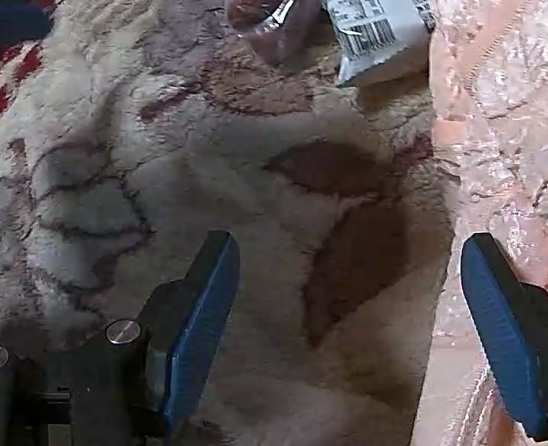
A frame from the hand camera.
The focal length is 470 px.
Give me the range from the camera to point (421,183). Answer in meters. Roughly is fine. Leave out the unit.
0.17

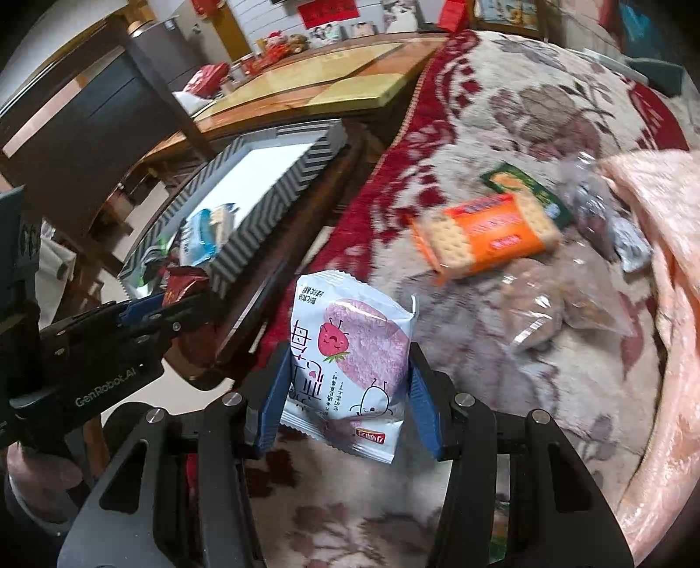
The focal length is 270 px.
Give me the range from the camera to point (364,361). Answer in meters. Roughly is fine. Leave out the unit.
0.10

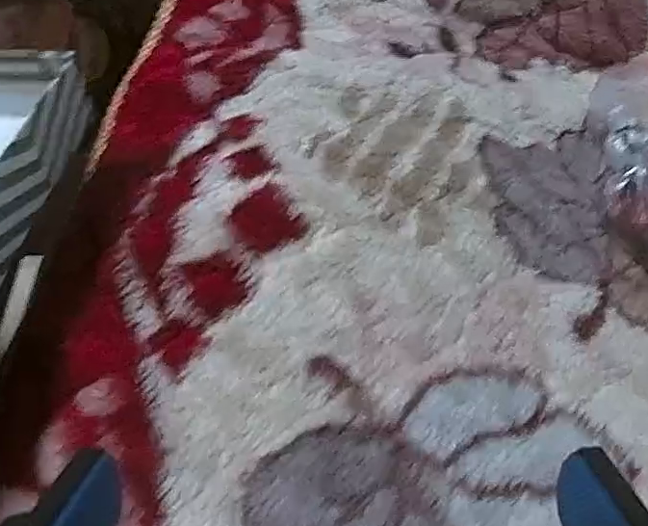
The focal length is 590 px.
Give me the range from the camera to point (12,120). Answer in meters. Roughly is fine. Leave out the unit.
0.24

